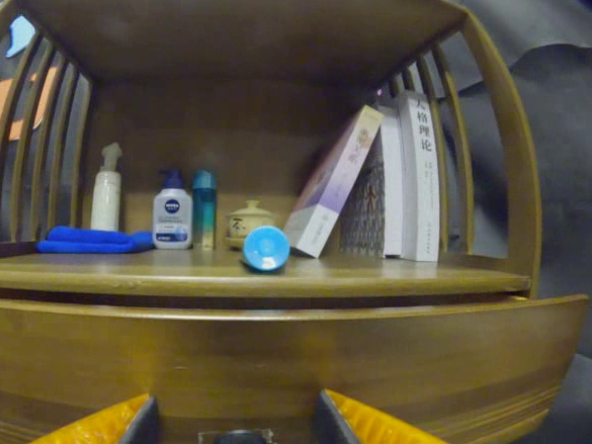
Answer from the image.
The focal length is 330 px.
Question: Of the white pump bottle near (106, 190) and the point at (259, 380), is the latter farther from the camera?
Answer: no

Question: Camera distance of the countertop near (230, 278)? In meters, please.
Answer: 0.178 meters

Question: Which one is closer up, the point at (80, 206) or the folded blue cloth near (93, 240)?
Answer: the folded blue cloth near (93, 240)

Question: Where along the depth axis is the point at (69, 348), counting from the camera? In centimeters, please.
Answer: 11.3 centimeters

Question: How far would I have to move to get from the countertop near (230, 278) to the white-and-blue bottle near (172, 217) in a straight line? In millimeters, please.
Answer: 320 millimeters

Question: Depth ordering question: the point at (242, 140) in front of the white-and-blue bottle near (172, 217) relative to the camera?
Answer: no

